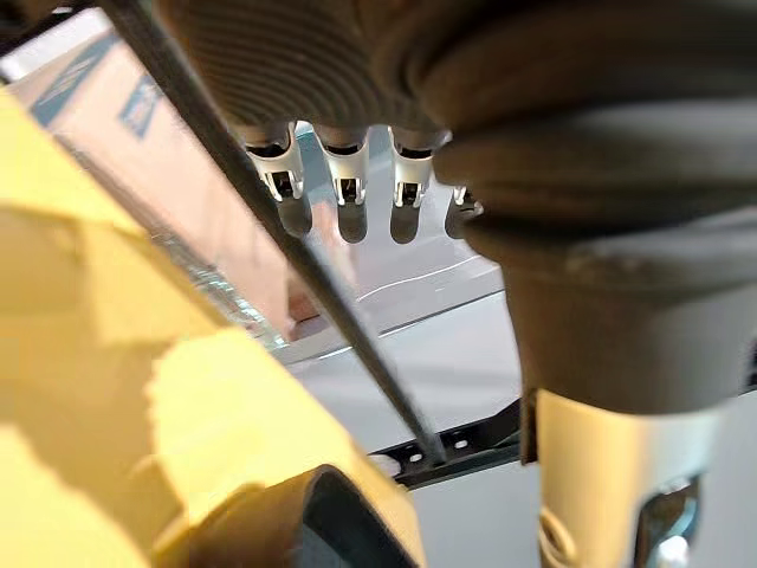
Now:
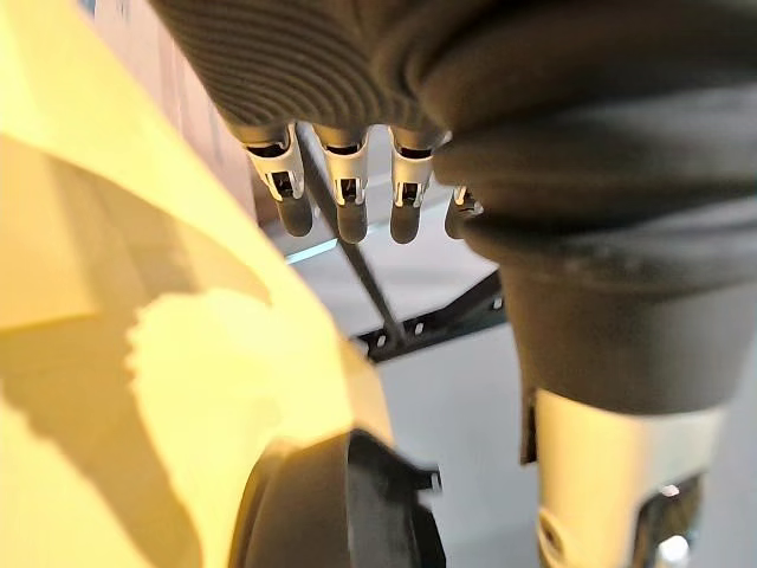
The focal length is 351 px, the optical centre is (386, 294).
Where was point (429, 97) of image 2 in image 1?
on the gripper
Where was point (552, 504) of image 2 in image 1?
on the gripper
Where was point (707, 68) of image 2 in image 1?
on the gripper
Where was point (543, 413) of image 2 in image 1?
on the gripper
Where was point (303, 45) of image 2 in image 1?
on the gripper
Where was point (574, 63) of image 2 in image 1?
on the gripper
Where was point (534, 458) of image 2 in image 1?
on the gripper
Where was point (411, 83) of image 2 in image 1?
on the gripper
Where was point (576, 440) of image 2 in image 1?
on the gripper
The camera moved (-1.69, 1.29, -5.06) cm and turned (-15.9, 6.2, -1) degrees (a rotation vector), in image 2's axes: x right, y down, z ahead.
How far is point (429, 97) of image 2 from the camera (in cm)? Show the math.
Same point in image 1: it moves with the camera, so can't triangulate
Depth by eye ~ 6.2 cm
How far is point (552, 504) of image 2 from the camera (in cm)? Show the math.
Same point in image 1: it moves with the camera, so can't triangulate
Depth by eye ~ 6.3 cm
